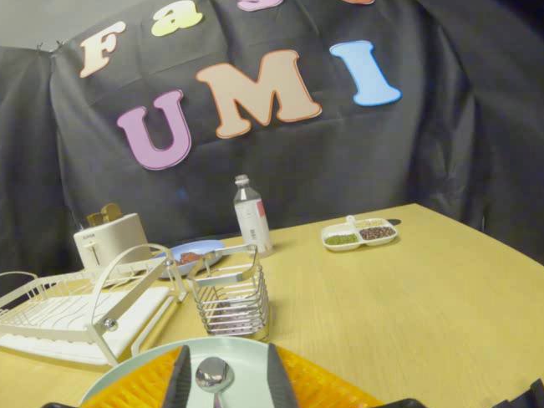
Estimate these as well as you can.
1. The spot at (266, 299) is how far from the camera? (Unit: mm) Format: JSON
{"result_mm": 331}
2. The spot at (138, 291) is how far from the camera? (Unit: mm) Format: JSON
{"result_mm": 296}
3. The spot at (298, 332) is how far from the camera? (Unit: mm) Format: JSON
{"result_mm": 273}
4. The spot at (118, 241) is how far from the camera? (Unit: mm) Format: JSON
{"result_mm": 556}
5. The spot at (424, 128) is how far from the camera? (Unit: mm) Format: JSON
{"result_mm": 740}
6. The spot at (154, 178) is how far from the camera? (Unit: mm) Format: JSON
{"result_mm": 933}
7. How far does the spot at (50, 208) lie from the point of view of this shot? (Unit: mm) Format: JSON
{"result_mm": 814}
